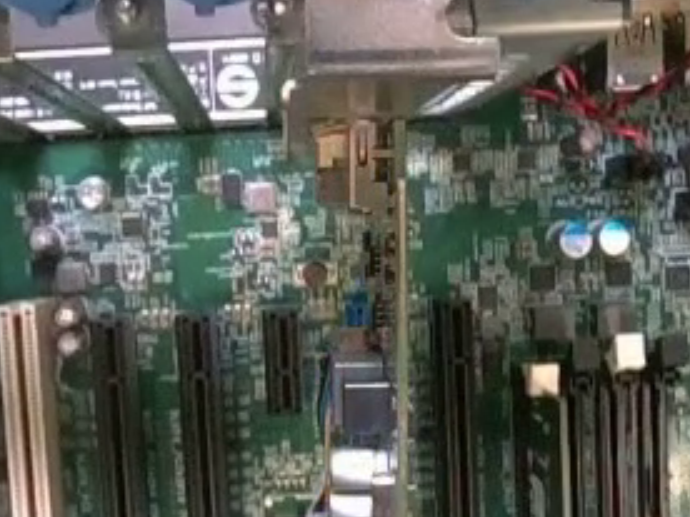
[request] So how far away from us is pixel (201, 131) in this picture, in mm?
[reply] It's about 237 mm away.
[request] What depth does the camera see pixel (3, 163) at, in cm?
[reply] 23.3 cm.
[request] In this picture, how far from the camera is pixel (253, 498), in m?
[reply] Maybe 0.240 m.
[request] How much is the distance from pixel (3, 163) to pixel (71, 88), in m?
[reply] 0.080 m
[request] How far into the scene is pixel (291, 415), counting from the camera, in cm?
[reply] About 24.0 cm from the camera.
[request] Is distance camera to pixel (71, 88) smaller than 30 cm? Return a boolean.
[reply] true
